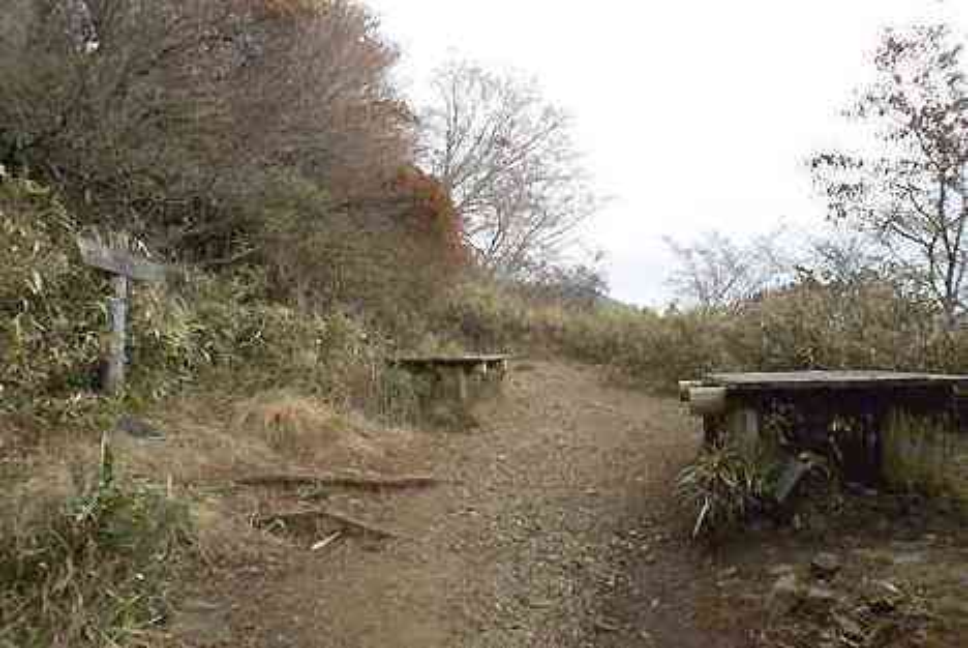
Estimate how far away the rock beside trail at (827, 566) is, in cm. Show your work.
Edges: (808, 565), (842, 565)
Real size ≈ 14.3 cm
Size in the image = 842 − 808 = 34 px
Focal length ≈ 680 px
Distance from the camera = focal length × real size / size in the image = 680 × 14.3 / 34 = 286.0 cm
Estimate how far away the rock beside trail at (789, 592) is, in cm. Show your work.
Edges: (789, 569), (789, 615)
Real size ≈ 18.8 cm
Size in the image = 615 − 569 = 46 px
Distance from the camera = focal length × real size / size in the image = 680 × 18.8 / 46 = 277.9 cm
